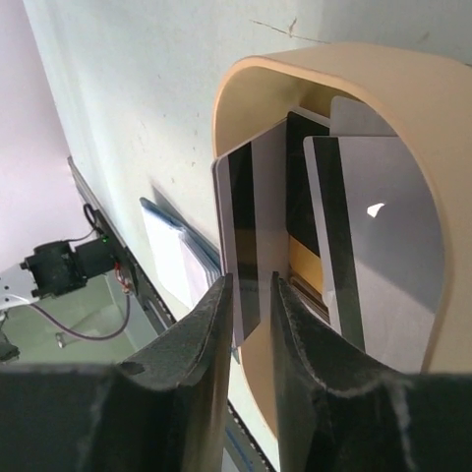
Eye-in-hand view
My fingers vs the smooth beige oval tray seen at (x=458, y=123): how far apart, left to right, in cm?
Answer:
right 4.4
From this vantage point, how far off is the smooth beige oval tray seen at (x=458, y=123), in cm? Digits only.
Answer:
8.9
